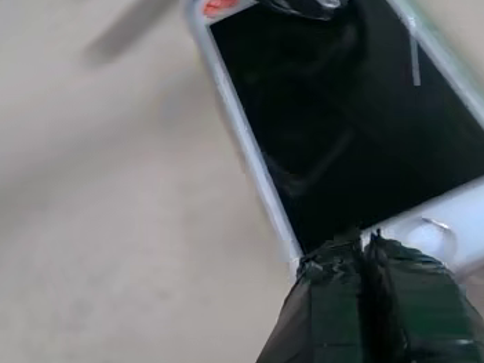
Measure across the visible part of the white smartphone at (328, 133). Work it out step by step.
Physical size ≈ 5.6 cm
Opposite edges: (249, 173), (463, 67)
Size in the image = √((463 − 249)² + (173 − 67)²) = 239 px
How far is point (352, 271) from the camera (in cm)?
8.1
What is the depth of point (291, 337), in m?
0.068
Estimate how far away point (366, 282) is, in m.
0.080
